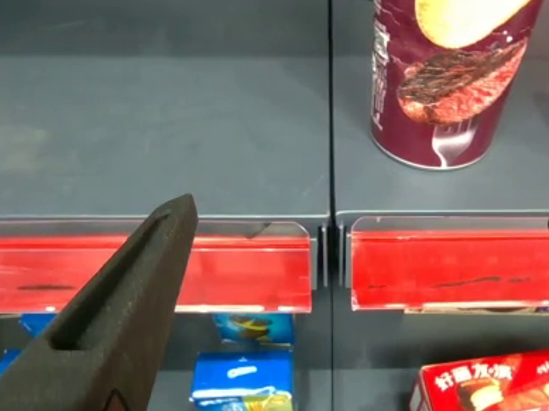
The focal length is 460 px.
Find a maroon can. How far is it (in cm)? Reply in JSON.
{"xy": [453, 19], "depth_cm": 17.7}
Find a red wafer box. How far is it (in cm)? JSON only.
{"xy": [491, 400], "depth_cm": 45.9}
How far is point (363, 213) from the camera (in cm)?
21.9
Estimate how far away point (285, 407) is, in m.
0.476
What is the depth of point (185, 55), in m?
0.297
